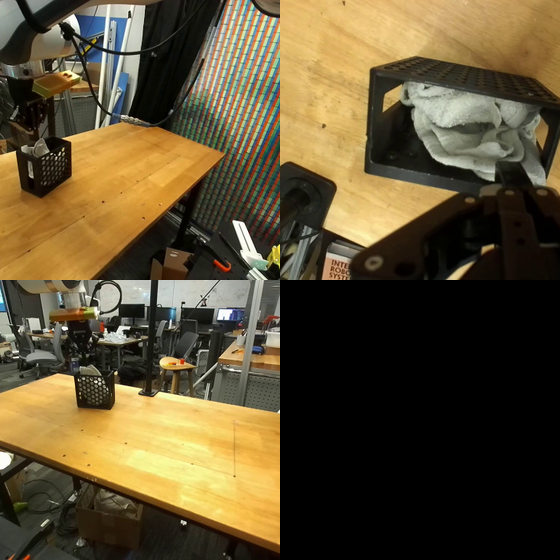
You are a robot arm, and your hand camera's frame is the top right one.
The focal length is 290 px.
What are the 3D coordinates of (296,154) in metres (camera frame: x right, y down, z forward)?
(-0.159, 0.020, 0.396)

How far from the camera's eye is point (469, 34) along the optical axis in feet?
0.975

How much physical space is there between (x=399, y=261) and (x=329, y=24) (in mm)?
302

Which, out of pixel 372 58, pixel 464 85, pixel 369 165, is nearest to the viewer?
pixel 464 85

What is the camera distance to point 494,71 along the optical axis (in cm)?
30.4

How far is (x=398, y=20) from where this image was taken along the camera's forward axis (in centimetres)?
30.8

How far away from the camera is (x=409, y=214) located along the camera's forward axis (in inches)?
15.45

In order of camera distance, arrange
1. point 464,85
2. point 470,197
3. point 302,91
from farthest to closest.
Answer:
point 302,91, point 464,85, point 470,197

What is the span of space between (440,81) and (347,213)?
285 millimetres

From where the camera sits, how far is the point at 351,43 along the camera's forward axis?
328 mm

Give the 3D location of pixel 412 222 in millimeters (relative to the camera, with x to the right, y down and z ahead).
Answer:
(-3, 30, 107)

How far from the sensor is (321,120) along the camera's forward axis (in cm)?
37.0

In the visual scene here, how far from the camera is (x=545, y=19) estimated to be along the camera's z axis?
10.86 inches

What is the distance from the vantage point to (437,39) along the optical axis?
306 millimetres

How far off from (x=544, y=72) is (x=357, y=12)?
0.689ft

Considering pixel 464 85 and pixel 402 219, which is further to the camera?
pixel 402 219

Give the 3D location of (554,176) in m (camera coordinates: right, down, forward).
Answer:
(0.164, 0.045, 0.331)

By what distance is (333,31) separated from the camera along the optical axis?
1.074 feet

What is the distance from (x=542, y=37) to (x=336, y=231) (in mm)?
371

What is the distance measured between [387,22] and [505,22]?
4.88 inches

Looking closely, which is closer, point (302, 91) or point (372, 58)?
point (372, 58)

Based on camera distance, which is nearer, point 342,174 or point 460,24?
point 460,24
